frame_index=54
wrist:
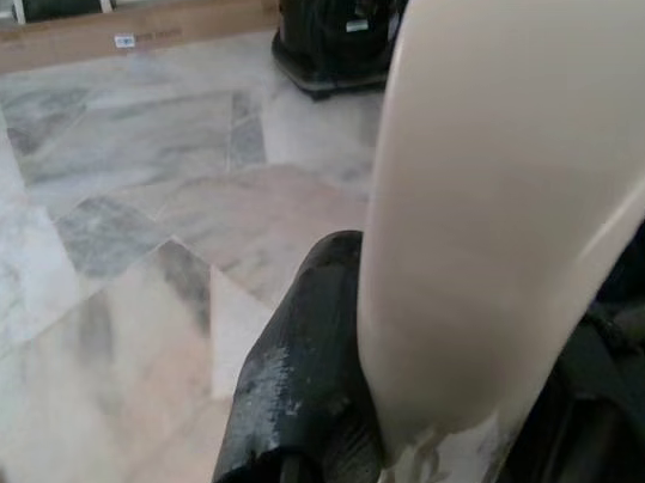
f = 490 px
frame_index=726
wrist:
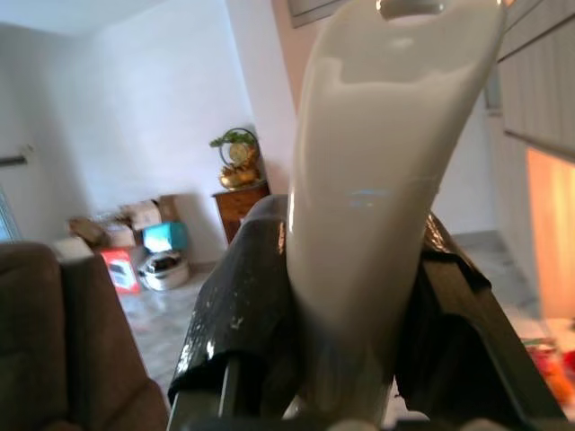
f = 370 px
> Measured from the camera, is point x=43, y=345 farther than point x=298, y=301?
Yes.
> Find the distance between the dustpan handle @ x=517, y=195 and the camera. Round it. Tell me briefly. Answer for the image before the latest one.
It's roughly 7 centimeters from the lens.
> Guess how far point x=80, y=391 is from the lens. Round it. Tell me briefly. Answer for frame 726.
Depth: 85 centimeters.
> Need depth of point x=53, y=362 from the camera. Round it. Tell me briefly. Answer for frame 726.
About 82 centimeters from the camera.
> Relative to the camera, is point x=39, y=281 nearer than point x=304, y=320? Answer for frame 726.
No.
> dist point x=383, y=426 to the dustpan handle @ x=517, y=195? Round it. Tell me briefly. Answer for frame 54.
I'd say 4 centimeters.
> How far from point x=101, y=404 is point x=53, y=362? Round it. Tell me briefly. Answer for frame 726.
Approximately 16 centimeters.
